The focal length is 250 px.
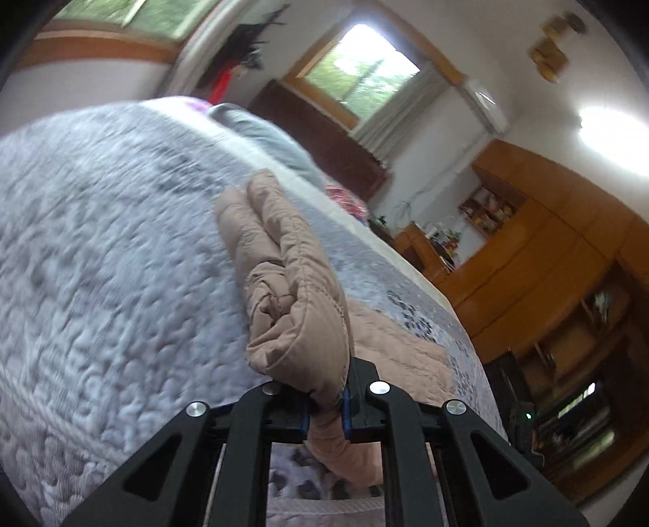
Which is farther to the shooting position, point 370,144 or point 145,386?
point 370,144

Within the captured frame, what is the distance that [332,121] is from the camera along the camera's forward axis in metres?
2.258

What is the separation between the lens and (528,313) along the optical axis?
53.87 inches

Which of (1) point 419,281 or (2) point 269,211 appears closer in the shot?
(2) point 269,211

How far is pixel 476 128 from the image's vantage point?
231.3 cm

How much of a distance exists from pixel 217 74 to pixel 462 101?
2.672m

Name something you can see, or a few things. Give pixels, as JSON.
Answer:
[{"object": "jacket", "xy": [292, 300]}]

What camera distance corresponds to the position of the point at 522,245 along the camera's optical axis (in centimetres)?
161.0

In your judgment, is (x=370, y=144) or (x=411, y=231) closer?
(x=370, y=144)

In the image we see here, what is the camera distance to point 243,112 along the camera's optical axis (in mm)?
892

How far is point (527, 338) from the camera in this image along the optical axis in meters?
1.300

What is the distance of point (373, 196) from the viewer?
2864 millimetres

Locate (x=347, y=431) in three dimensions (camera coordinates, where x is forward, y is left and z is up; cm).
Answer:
(6.2, -0.7, -4.5)

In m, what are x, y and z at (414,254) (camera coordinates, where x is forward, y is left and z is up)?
(2.767, -1.054, 0.248)

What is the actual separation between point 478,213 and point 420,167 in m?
0.958

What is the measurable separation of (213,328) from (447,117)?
321.2 cm

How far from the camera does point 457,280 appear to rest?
6.856ft

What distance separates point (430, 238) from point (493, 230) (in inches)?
32.02
